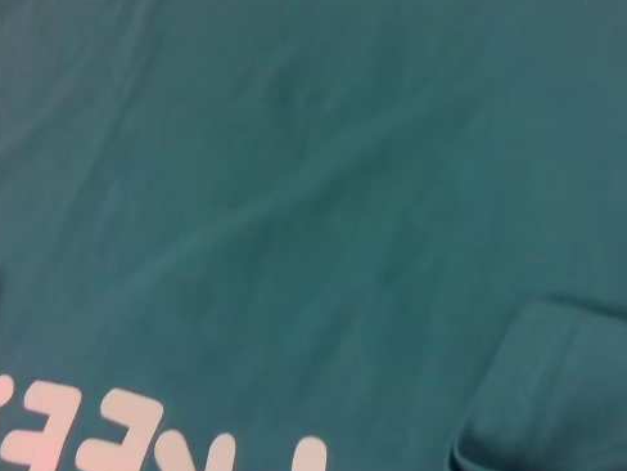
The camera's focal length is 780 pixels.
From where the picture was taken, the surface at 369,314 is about 28.6 cm away.
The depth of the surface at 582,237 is 26.4 cm.
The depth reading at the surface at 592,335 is 24.7 cm.
